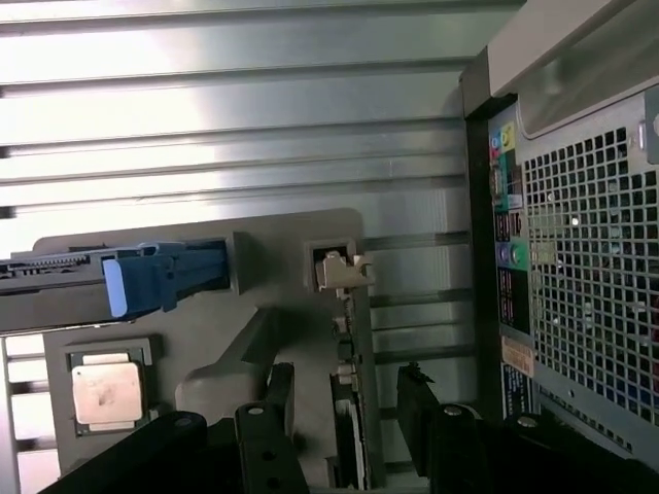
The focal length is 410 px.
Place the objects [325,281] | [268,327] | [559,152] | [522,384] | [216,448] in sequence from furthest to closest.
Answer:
[522,384] > [268,327] > [559,152] > [325,281] > [216,448]

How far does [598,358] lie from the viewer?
176mm

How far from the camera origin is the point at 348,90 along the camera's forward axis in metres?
0.276

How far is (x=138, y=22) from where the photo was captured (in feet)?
0.891

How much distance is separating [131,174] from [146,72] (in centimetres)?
7.0

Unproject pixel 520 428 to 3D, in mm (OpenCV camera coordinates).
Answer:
(45, 41, 94)

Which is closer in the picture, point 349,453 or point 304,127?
point 349,453

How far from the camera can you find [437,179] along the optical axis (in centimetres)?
28.0

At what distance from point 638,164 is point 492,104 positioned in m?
0.107

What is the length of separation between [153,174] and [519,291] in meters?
0.247

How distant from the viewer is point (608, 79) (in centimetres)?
15.3

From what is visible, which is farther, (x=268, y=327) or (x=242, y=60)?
(x=242, y=60)

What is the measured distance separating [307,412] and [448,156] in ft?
0.659

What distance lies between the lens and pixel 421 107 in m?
0.277

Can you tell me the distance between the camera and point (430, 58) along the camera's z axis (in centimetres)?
27.5

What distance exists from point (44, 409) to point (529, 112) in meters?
0.361

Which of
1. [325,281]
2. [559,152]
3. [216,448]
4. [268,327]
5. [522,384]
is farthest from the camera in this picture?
[522,384]

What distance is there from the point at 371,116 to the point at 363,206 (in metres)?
0.061

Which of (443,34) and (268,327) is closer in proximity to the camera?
(268,327)

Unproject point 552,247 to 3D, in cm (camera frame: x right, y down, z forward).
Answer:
(11.3, -0.2, 20.3)

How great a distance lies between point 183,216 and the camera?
0.277m

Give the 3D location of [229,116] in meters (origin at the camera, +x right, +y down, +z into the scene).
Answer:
(-0.068, -0.092, 0.275)

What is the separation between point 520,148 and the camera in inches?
8.85
